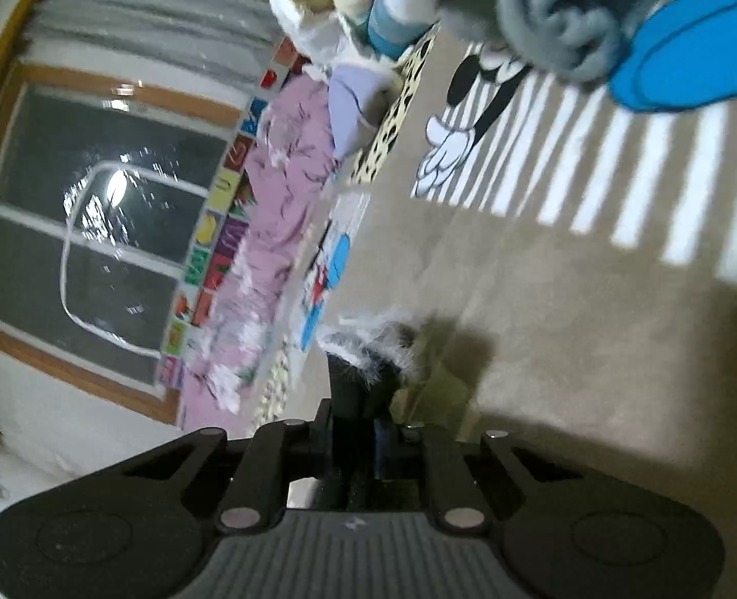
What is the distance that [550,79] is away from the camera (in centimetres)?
15.6

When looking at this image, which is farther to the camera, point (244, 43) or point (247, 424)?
point (244, 43)

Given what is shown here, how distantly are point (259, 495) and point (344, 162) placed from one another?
895 millimetres

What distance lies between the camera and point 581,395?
0.313 ft

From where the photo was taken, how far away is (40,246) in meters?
1.339

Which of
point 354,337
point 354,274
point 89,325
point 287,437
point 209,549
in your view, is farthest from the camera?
point 89,325

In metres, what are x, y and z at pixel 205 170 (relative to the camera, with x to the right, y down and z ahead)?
(-0.675, -0.551, 1.436)

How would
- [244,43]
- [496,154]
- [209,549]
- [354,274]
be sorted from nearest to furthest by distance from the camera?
[209,549]
[496,154]
[354,274]
[244,43]

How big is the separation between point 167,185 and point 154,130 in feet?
0.896

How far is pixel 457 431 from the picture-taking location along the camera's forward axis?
0.146 metres

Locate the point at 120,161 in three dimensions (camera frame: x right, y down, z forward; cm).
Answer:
(-107.8, -62.3, 134.4)

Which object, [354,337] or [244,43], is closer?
[354,337]

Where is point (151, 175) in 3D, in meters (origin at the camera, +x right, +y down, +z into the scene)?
(-0.919, -0.545, 1.383)

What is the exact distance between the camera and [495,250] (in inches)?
6.57

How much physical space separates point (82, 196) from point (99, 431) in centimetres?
122.5

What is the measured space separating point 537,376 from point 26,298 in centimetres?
220.2

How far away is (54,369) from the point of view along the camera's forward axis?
58.20 inches

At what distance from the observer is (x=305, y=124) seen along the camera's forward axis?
1.101 meters

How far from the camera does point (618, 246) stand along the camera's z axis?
0.322 ft

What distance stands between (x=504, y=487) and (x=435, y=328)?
0.132 meters

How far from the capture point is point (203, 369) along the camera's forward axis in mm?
1407

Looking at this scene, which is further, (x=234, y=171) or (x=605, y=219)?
(x=234, y=171)
